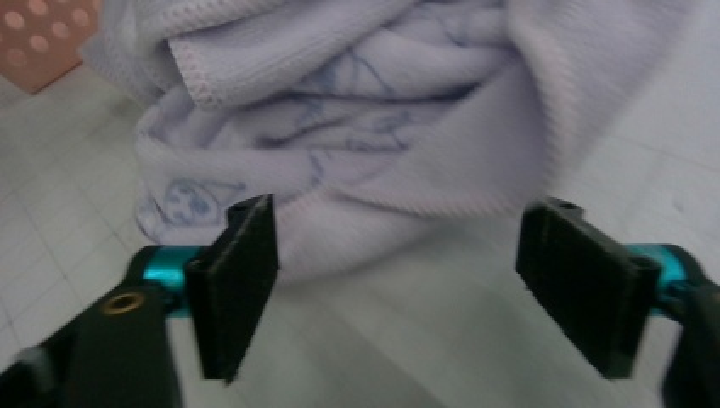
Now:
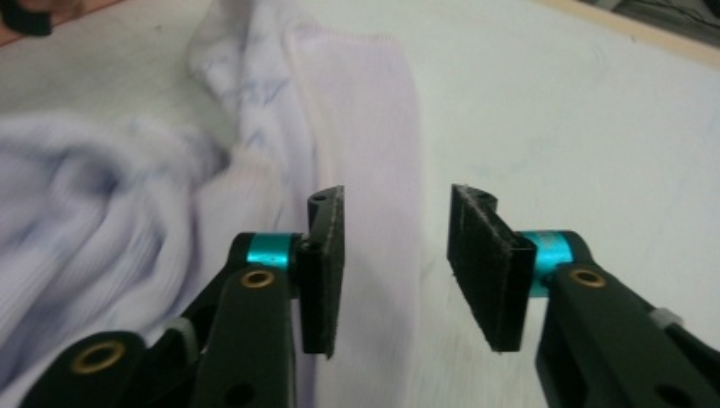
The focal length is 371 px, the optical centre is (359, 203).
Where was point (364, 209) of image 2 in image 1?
[643, 142]
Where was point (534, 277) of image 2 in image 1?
on the gripper
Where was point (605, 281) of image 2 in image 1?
on the gripper
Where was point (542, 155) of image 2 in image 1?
out of view
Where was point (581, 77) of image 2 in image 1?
out of view
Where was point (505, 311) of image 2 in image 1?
on the gripper
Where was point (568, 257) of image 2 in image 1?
on the gripper
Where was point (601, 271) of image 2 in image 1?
on the gripper
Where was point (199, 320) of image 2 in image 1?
on the gripper
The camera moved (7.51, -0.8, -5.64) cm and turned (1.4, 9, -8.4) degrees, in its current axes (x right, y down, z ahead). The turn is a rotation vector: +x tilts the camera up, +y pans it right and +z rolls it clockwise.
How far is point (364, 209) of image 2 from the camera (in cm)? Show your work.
Same point in image 1: (643, 142)
Lens distortion: small
Without the rotation = (643, 142) rotated by (-1.4, -9, 8.4) degrees = (564, 191)
Parallax in x = 564 - 364 = 200 px
Pixels from centre = 564 - 359 = 205 px
Depth = (focal length · move right - pixels from centre · move ahead) / parallax = (371 · 7.51 - 205 · (-5.64)) / 200 = (2786.21 - (-1156.2)) / 200 = 3942.41 / 200 = 19.7 cm
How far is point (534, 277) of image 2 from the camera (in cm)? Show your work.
Same point in image 1: it moves with the camera, so can't triangulate
Depth ≈ 7.4 cm
